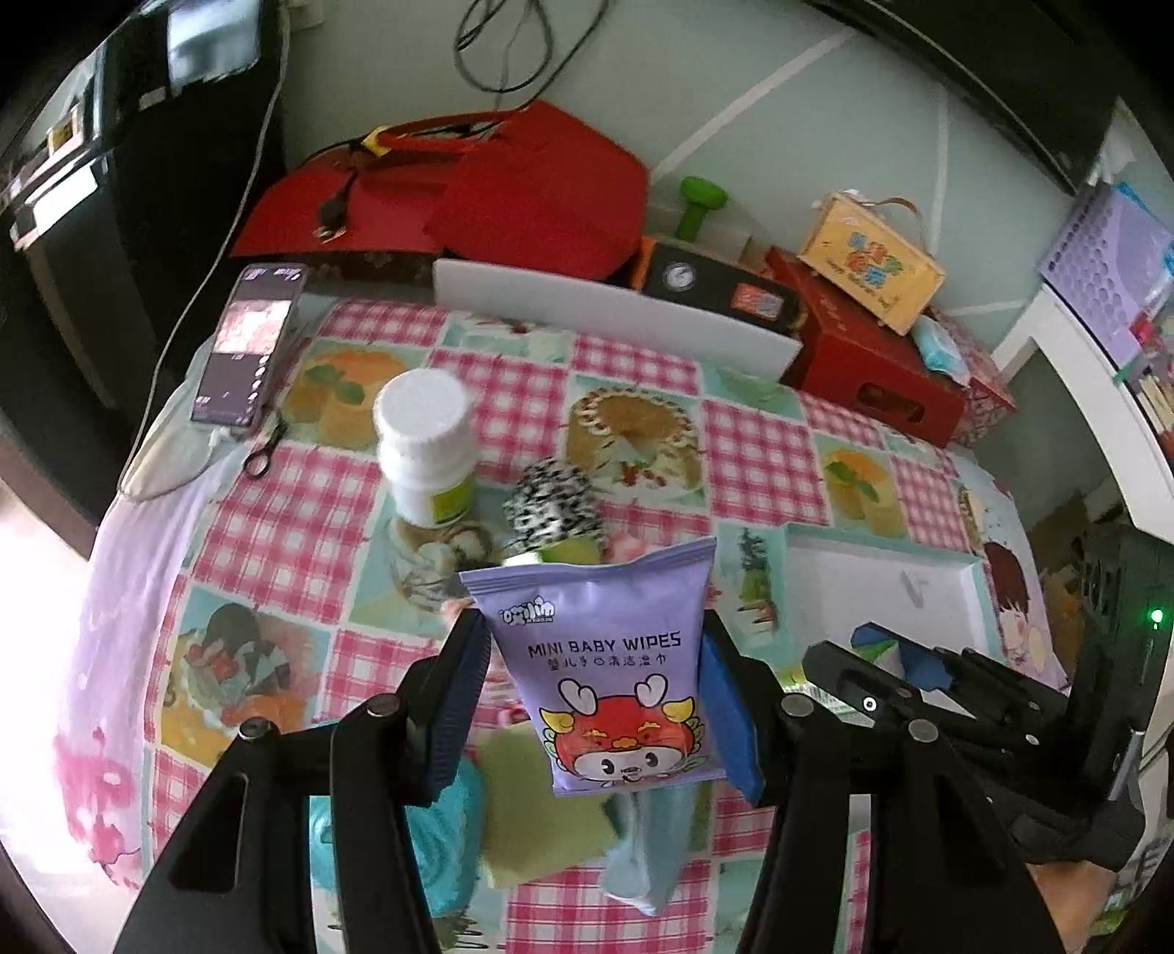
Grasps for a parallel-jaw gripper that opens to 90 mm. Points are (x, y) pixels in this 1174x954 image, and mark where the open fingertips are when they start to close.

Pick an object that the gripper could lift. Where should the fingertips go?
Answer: [[365, 453], [490, 430]]

